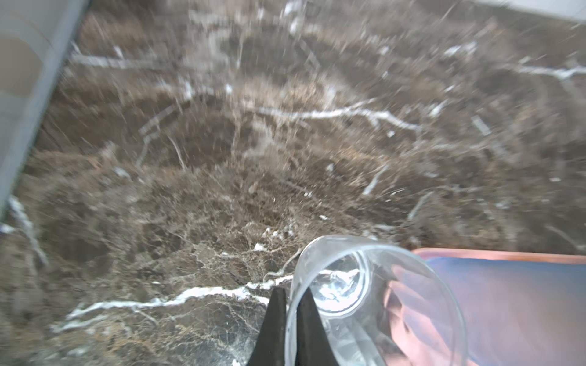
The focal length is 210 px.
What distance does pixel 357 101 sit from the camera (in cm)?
24.0

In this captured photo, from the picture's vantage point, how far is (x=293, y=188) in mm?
213

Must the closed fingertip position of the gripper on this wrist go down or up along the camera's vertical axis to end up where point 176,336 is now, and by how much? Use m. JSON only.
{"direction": "down", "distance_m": 0.073}

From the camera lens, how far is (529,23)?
0.966ft

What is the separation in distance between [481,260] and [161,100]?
36.9cm

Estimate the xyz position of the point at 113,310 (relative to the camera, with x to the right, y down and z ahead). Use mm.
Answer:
(-152, 103, 176)

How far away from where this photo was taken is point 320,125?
23.0 cm

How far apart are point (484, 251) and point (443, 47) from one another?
0.239m

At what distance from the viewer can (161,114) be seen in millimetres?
215

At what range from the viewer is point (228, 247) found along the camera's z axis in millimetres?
195

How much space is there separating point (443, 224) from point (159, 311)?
28.9cm

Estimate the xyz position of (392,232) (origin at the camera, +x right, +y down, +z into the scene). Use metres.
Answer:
(0.105, 0.048, 0.213)

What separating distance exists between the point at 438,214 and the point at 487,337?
0.113 meters

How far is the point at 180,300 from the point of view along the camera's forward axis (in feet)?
0.599

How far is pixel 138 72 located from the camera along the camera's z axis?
0.222m

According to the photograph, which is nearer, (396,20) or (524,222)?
(524,222)

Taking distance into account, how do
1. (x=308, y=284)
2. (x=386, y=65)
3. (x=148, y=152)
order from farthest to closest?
(x=386, y=65) > (x=148, y=152) > (x=308, y=284)

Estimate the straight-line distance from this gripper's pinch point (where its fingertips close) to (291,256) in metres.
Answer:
0.106

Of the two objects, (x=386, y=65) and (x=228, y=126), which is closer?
(x=228, y=126)

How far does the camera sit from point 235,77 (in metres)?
0.232

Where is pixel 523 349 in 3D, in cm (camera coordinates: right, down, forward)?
(22.4, 15.0, 19.8)

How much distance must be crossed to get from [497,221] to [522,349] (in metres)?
0.114

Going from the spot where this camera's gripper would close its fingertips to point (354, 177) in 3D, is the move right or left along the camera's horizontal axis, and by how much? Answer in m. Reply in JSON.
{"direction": "right", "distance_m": 0.069}

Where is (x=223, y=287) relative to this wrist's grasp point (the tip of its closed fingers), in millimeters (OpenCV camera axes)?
(-61, 38, 94)

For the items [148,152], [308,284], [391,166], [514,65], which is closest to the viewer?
[308,284]

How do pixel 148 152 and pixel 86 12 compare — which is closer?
pixel 148 152

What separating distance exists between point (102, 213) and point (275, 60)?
231 mm
